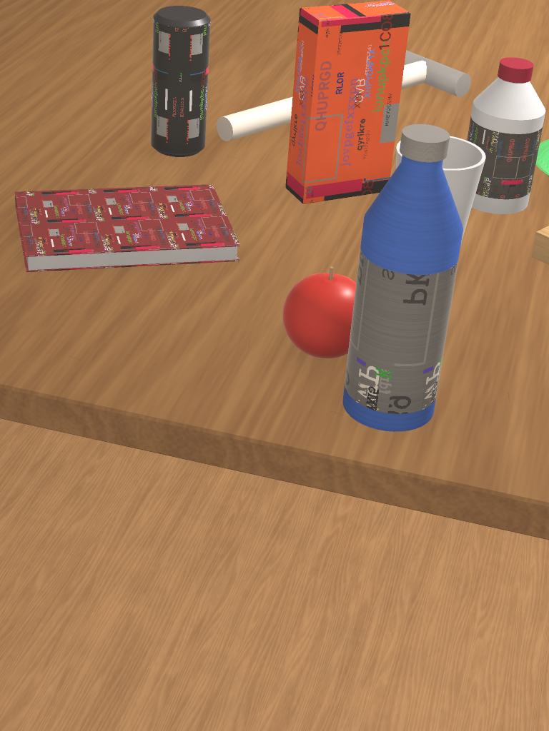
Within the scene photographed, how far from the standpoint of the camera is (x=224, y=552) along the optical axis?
1831mm

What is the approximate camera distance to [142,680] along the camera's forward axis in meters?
1.619

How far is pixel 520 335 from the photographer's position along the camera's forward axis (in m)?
1.035

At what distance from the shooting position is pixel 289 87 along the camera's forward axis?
4.781 ft

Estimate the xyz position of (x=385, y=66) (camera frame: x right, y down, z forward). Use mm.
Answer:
(98, -264, 1170)

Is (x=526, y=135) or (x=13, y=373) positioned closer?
(x=13, y=373)

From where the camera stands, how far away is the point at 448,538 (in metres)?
1.889

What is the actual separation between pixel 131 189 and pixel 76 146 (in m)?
0.137

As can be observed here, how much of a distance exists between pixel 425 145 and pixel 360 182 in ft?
1.338

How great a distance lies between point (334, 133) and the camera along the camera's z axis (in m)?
1.183

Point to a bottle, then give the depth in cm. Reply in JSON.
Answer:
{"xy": [404, 289], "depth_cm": 85.3}

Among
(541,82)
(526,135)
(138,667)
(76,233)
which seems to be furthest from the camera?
(138,667)

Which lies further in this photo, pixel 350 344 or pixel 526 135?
pixel 526 135

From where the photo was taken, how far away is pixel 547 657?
5.578ft

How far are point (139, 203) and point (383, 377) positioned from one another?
357 millimetres

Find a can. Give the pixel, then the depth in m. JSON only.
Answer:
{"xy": [179, 80], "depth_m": 1.233}

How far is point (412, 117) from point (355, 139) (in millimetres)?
231

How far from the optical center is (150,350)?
3.214 ft

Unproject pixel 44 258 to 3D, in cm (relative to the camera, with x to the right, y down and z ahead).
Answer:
(-18.5, -8.6, 106.6)
